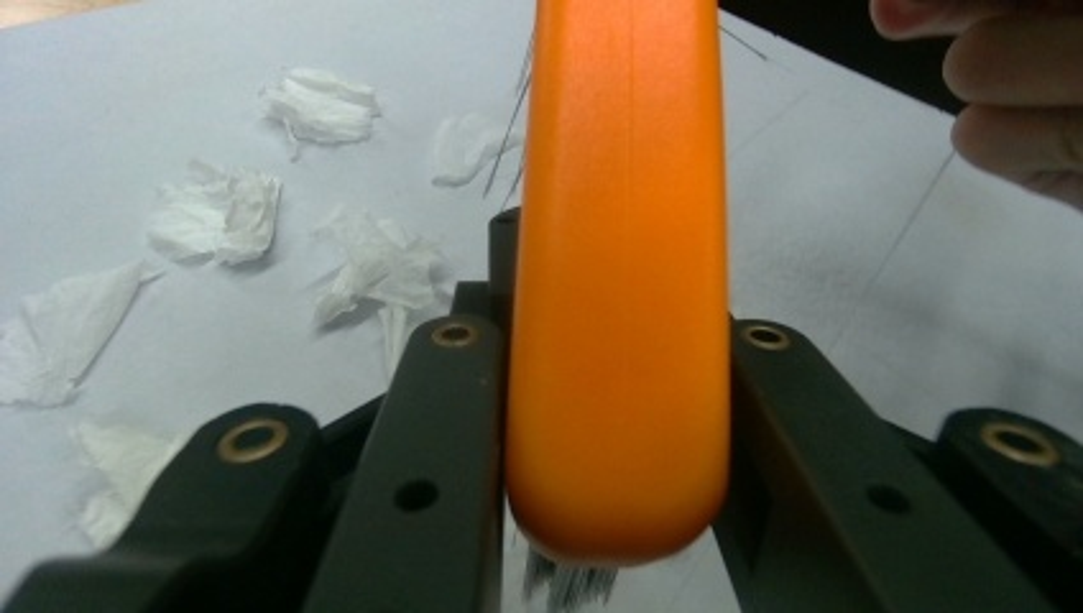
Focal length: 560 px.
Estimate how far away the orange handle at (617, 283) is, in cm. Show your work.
Physical size ≈ 2.7 cm
Opposite edges: (517, 283), (726, 283)
Size in the image = 726 - 517 = 209 px
Depth = focal length · physical size / size in the image = 560 · 2.7 / 209 = 7.2 cm
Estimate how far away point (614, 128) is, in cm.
7.6
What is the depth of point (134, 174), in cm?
22.3
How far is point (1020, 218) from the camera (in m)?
0.292
